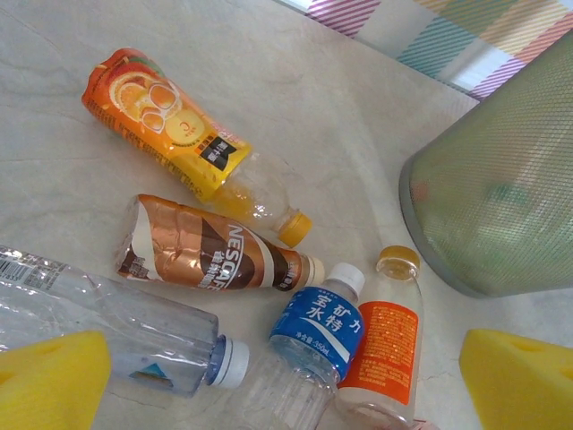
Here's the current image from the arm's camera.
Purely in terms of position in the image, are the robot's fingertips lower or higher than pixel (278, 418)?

higher

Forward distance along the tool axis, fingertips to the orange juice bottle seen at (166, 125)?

7.7 inches

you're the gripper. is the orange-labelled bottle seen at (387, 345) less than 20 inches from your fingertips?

yes

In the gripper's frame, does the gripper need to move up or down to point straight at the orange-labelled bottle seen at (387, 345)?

down

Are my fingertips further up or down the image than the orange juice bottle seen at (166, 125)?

down

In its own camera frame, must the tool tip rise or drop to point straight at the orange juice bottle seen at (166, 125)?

up

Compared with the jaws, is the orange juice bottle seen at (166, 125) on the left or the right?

left

